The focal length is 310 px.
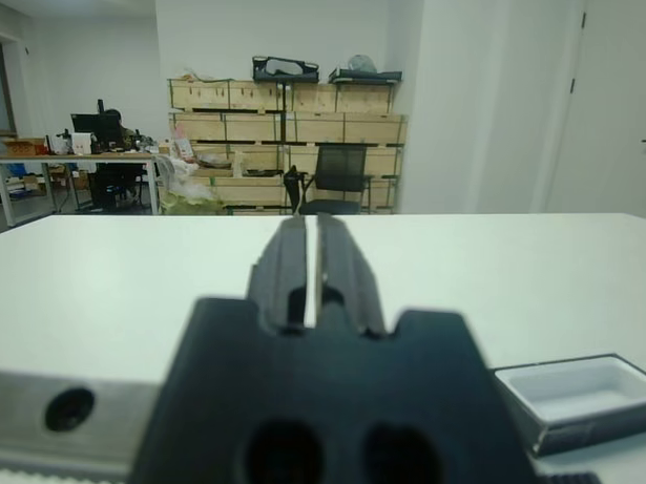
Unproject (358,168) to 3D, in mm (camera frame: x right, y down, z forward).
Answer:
(274, -568, 2420)

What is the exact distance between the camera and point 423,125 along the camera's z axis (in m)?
2.44

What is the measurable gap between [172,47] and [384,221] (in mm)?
3041

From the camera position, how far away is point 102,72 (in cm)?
352.9

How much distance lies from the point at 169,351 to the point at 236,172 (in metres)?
2.51

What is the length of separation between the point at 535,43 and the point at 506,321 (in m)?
2.73

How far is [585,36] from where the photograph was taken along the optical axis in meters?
2.06

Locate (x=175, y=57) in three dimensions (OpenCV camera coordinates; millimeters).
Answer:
(-1321, -1663, 2745)

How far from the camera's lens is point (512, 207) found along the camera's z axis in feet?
8.32

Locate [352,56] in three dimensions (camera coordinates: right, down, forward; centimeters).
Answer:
(26.2, -167.3, 283.1)

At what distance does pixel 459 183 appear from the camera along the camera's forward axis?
99.64 inches

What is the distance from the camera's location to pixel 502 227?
65.9 cm

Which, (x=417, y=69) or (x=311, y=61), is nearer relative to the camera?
(x=417, y=69)

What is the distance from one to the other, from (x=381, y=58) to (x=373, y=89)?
1.300ft

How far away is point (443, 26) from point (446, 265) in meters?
2.47

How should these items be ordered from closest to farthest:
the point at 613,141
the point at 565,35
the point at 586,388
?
the point at 586,388, the point at 613,141, the point at 565,35

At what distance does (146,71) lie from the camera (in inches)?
138.95

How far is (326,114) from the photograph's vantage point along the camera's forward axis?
2581 millimetres

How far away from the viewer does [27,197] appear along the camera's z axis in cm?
377.3

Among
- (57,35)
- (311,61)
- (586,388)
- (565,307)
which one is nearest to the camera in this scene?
(586,388)

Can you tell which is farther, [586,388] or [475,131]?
[475,131]

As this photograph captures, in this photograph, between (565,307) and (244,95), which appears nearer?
(565,307)

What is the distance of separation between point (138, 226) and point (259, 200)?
1.97 metres
